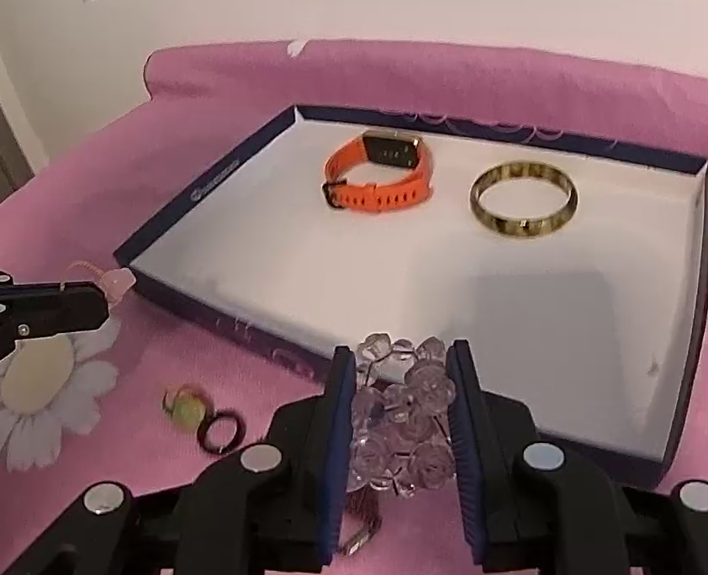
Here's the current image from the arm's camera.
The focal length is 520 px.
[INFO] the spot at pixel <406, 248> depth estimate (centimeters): 27.9
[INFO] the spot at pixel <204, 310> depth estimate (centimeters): 24.6
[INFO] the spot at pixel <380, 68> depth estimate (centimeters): 41.1
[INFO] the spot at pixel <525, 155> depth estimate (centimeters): 29.5
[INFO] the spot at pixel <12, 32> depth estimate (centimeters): 93.2
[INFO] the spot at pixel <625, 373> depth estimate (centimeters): 19.3
